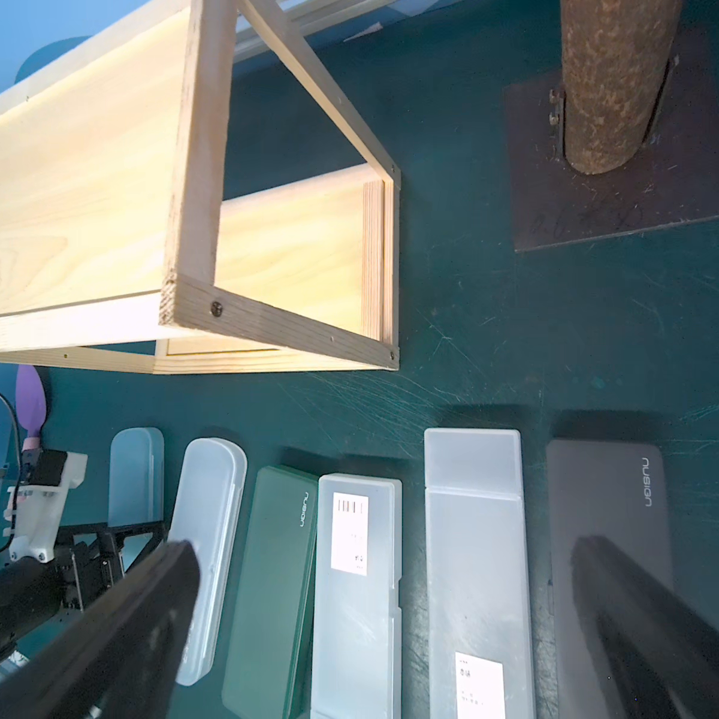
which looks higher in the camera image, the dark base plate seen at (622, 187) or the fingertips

the dark base plate seen at (622, 187)

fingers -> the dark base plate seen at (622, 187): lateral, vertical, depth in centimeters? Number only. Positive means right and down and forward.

[18, -5, 26]

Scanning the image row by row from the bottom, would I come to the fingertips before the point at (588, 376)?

yes

